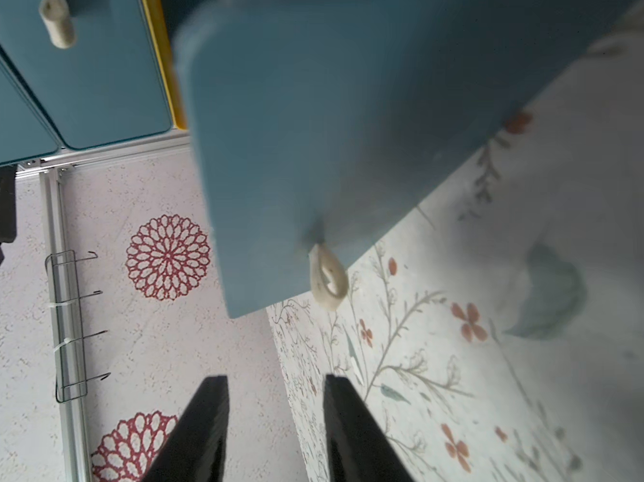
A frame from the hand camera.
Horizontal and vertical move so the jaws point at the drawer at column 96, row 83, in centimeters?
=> Shift 10.7 centimeters to the left and 6.7 centimeters up.
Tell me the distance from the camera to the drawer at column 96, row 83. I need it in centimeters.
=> Its depth is about 19.1 centimeters.
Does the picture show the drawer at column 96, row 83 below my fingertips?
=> No.
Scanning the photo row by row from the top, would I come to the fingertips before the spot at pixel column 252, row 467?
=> Yes.
